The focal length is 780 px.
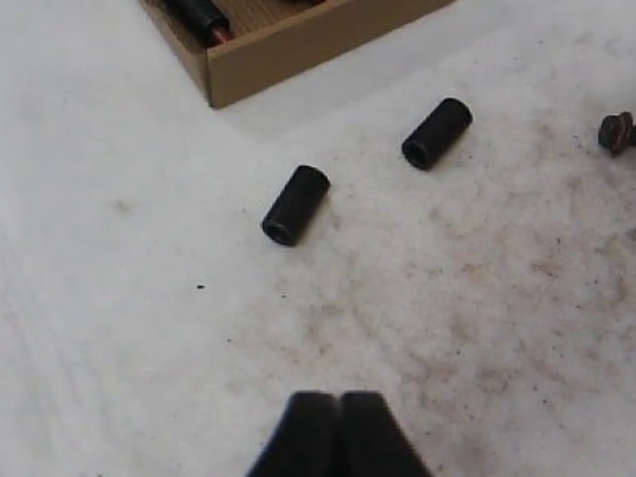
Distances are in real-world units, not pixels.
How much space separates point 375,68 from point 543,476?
8.20 inches

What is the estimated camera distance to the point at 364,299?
33.5 cm

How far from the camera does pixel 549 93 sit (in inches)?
15.37

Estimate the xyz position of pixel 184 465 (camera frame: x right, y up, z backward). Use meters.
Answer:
(-0.051, -0.087, -0.300)

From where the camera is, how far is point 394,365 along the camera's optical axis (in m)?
0.322

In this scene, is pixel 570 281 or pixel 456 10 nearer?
pixel 570 281

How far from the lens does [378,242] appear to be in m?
0.348

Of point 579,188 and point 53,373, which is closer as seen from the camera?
point 53,373

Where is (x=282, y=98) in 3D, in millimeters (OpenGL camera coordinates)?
(-18, 69, -384)

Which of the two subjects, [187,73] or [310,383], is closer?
[310,383]

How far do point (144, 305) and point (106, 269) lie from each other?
0.024 meters

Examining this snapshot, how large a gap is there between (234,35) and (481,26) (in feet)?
0.424

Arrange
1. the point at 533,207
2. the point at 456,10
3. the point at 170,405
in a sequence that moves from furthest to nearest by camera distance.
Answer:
the point at 456,10 > the point at 533,207 > the point at 170,405

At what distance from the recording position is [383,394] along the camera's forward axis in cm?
31.6

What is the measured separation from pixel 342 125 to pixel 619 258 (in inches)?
5.54

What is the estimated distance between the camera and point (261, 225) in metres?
0.340

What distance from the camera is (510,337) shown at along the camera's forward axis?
32.9cm

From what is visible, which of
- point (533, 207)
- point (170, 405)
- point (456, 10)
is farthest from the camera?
point (456, 10)

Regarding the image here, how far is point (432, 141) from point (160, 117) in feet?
0.428

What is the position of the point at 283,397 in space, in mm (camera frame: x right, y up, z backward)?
(-14, -64, -314)

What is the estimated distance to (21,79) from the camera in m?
0.384

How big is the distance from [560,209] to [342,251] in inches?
4.08

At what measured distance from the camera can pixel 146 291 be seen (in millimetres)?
333
